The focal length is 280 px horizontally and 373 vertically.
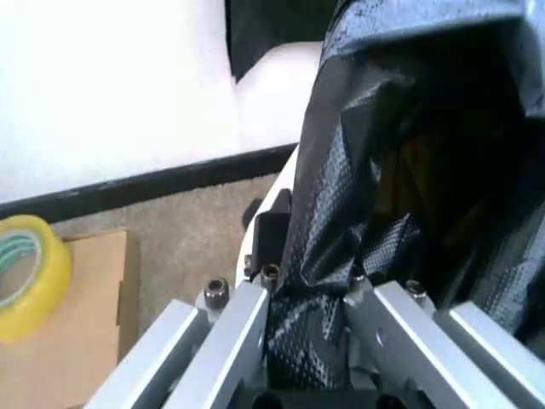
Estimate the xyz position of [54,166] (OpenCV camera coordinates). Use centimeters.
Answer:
(-34.6, -4.9, 43.4)

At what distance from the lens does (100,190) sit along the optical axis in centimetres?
48.1

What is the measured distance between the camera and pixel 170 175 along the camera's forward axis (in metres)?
0.505

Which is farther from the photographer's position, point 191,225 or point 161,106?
point 191,225

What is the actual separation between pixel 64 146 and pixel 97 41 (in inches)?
6.01

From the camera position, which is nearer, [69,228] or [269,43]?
[269,43]

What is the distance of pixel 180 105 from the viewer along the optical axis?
1.388ft

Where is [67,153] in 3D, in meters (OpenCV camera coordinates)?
(-0.319, -0.063, 0.425)

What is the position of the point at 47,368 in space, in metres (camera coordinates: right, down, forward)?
(-0.283, 0.152, 0.343)

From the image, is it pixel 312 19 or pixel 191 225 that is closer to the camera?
pixel 312 19

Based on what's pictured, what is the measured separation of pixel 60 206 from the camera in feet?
1.569

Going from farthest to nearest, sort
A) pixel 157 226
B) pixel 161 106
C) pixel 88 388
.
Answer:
pixel 157 226
pixel 161 106
pixel 88 388

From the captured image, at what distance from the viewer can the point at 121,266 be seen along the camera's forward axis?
16.08 inches

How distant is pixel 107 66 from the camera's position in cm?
36.2

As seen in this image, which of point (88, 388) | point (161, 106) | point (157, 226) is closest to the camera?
point (88, 388)

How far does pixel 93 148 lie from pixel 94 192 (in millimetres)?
76

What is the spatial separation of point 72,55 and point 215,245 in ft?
0.950

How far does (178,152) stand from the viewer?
1.566 feet

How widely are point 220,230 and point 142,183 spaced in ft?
0.509

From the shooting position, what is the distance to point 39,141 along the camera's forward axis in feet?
1.320

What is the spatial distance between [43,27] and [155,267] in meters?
0.288

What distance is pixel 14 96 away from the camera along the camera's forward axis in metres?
0.356

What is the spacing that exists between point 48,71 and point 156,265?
256 millimetres
